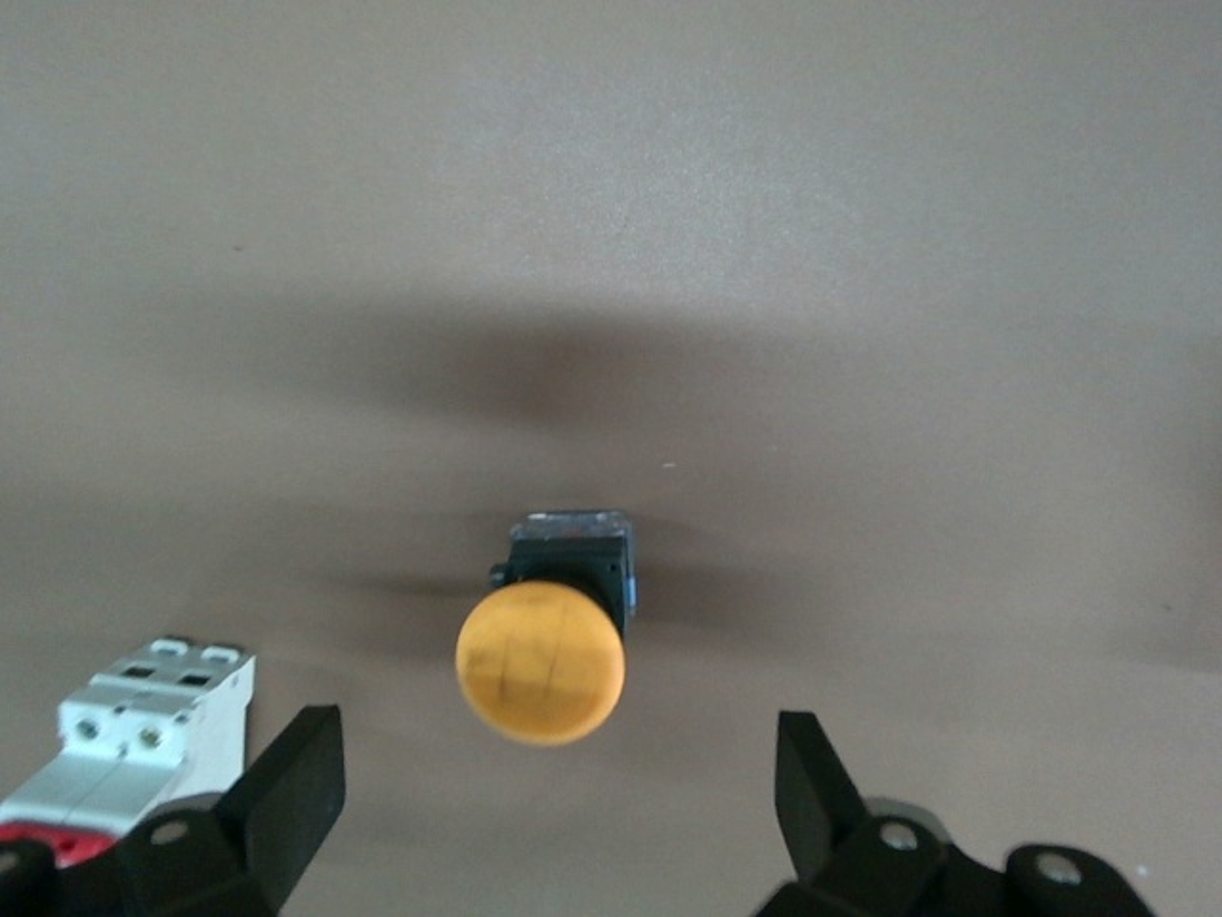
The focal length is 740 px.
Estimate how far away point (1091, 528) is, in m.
0.244
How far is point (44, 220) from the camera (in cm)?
22.0
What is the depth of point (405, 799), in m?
0.265
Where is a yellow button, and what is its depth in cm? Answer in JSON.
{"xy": [541, 650], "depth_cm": 16.3}
